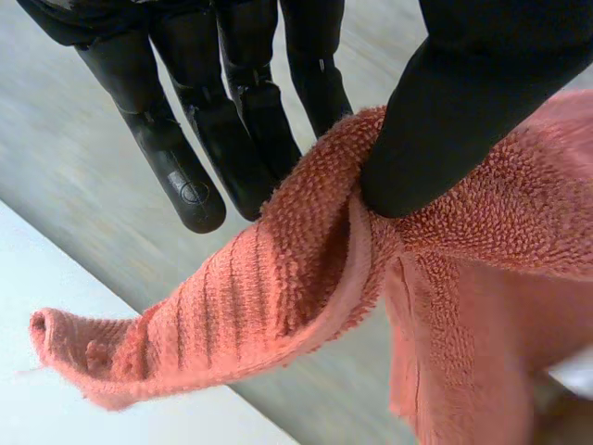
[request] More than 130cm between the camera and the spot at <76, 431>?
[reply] No
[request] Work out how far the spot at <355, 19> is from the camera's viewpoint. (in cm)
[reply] 57.2cm
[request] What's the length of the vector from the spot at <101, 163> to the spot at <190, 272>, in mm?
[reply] 244mm
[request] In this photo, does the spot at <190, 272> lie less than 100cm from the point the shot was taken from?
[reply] Yes
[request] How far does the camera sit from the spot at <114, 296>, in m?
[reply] 0.622m
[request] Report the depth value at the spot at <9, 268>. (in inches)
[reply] 22.4in
